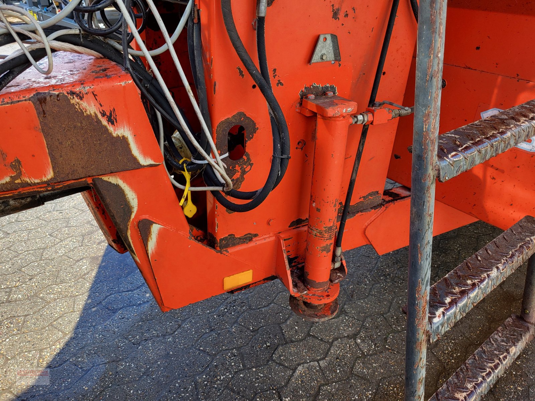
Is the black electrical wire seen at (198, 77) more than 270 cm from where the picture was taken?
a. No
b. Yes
a
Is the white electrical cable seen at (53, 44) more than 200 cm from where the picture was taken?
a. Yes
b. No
b
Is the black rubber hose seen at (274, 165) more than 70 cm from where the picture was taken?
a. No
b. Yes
b
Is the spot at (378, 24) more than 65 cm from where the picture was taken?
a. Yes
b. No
a
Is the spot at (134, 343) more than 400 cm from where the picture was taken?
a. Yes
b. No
b
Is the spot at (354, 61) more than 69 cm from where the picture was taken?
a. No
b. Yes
b
